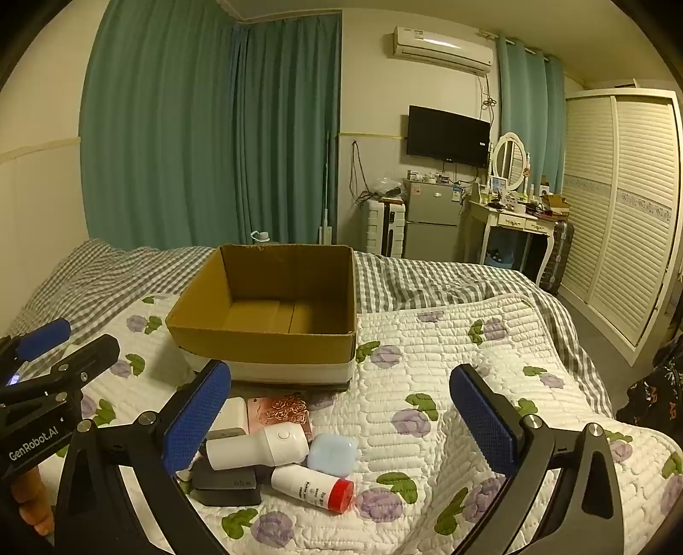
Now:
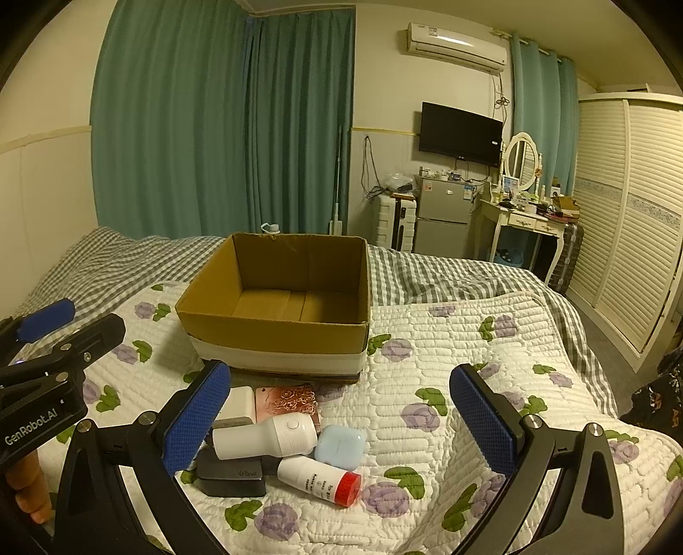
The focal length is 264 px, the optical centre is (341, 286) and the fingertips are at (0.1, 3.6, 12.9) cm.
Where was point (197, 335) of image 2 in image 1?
[188, 348]
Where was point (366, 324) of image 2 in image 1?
[352, 333]
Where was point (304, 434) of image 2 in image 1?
[295, 444]
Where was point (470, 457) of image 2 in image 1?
[461, 461]
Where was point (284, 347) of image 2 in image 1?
[274, 358]
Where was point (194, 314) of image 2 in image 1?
[184, 328]
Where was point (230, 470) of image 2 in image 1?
[225, 480]
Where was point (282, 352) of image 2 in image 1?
[272, 363]
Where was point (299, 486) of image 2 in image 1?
[293, 494]
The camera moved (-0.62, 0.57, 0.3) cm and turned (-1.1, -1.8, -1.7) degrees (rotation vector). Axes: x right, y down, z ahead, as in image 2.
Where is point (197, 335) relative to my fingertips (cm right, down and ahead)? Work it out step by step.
In image 1: (188, 348)
Lens distortion: too large to triangulate
Depth: about 27.1 cm
Right of the camera: about -16.7 cm
Down from the camera: about 5.7 cm
Offset = (right, down, depth) - fingertips = (-16.7, 5.7, 27.1) - (0.1, 3.6, 12.9) = (-16.8, 2.1, 14.2) cm
Between the fingers? no
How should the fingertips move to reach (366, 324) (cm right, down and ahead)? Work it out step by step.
In image 1: (352, 333)
Lens distortion: small
Without the rotation = (352, 333) rotated by (1.1, 1.8, 1.7) degrees = (359, 328)
Shift in x = 359 - 366 = -7 px, too small to triangulate
Depth: about 25.5 cm
Right of the camera = (x - centre x) * depth / focal length = (366 - 341) * 25.5 / 264 = 2.4 cm
Down from the camera = (y - centre y) * depth / focal length = (324 - 286) * 25.5 / 264 = 3.7 cm
Offset = (right, down, depth) - fingertips = (2.4, 3.7, 25.5) - (0.1, 3.6, 12.9) = (2.3, 0.1, 12.6) cm
Between the fingers? no
